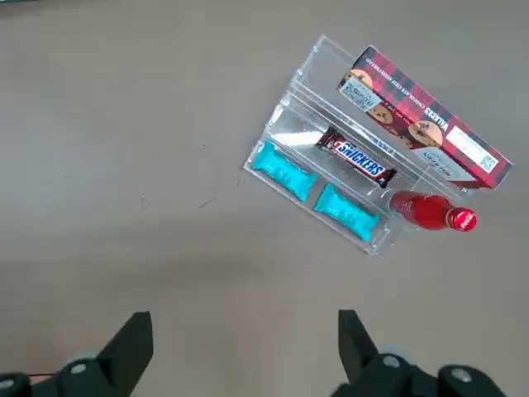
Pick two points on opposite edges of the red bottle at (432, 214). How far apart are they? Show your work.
Physical size ~ 4.9 cm
Opposite edges: (430, 229), (435, 195)
Size in the image = sqrt((435 - 430)**2 + (229 - 195)**2) = 34 px
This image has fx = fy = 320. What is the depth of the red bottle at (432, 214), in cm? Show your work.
Distance = focal length * physical size / size in the image = 320 * 4.9 / 34 = 46.1 cm
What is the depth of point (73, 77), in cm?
62.4
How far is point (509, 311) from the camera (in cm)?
65.5
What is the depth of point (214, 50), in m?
0.618
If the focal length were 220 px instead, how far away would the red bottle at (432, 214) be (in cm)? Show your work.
Distance = focal length * physical size / size in the image = 220 * 4.9 / 34 = 31.7 cm
